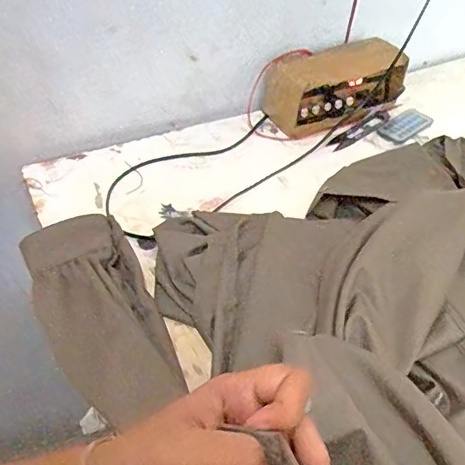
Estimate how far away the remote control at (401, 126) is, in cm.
66.6
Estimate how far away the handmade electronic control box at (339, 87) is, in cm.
66.2
